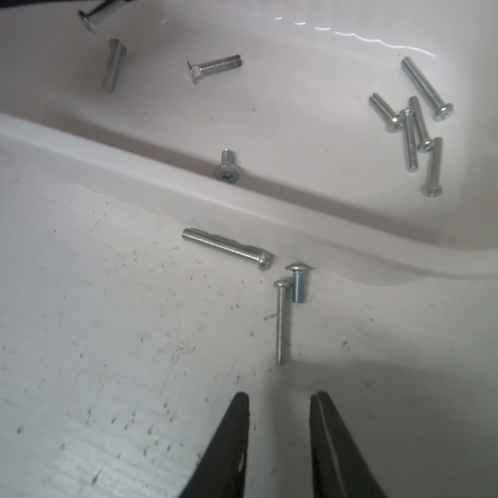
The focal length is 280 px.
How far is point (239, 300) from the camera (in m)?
0.13
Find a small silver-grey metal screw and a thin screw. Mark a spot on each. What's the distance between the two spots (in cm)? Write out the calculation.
Small silver-grey metal screw: at (444, 108), depth ≈ 15.3 cm
Thin screw: at (250, 253), depth ≈ 13.3 cm
Difference in the image plane ≈ 12.8 cm
Depth difference = 15.3 − 13.3 = 2.0 cm
Total distance = √(difference in the image plane² + depth difference²) = √(12.8² + 2.0²) = 13.0 cm
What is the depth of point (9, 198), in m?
0.14
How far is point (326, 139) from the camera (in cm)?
15.4
